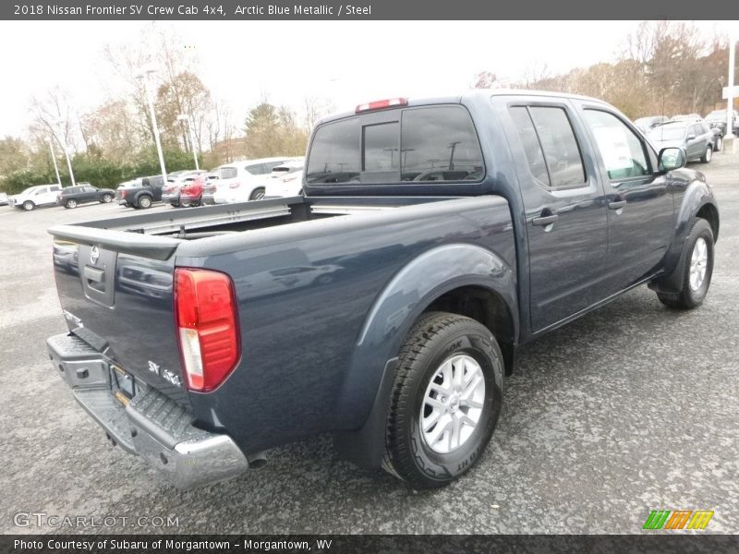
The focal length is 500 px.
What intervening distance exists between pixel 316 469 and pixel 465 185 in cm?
179

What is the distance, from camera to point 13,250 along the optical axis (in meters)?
13.0

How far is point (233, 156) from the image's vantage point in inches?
1918

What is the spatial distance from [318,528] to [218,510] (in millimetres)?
542

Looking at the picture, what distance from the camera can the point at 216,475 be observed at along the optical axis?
1826mm

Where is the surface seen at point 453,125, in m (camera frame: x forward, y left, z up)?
(2.95, -0.49, 0.89)

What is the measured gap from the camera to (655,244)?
3.93m

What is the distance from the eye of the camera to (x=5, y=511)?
2.55 m

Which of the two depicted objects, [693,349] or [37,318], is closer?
[693,349]

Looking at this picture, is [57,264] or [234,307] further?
[57,264]

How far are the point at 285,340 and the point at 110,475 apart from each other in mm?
1693

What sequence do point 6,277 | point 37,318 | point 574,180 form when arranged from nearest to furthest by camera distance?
point 574,180, point 37,318, point 6,277

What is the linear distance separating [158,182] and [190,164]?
1885cm

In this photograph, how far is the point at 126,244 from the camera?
6.14 feet

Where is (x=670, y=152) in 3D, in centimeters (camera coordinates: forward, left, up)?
(388, -232, 96)

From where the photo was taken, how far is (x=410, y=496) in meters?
2.44

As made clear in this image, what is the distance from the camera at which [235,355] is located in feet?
5.84

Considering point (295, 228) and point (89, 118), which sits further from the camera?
point (89, 118)

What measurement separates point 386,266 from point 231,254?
27.0 inches

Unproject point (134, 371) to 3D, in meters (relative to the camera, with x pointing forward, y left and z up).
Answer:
(2.17, 1.02, -0.41)

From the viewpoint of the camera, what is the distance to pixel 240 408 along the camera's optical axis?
184 cm

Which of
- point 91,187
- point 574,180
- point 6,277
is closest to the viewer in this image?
point 574,180

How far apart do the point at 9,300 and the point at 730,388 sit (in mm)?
8522
